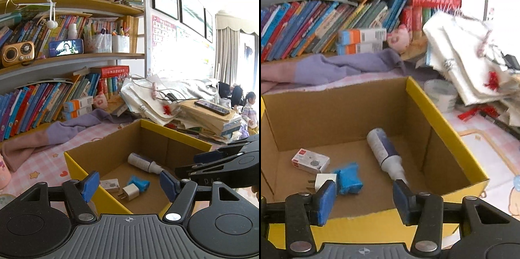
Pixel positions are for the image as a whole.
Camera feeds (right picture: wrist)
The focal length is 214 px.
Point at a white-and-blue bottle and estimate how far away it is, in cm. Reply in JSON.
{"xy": [384, 149], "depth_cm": 31.8}
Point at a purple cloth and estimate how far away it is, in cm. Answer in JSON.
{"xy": [324, 69], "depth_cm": 56.4}
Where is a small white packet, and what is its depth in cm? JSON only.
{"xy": [310, 162], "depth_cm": 32.5}
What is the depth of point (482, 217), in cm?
7.3
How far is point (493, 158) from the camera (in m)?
0.34
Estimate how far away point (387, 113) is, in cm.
35.5
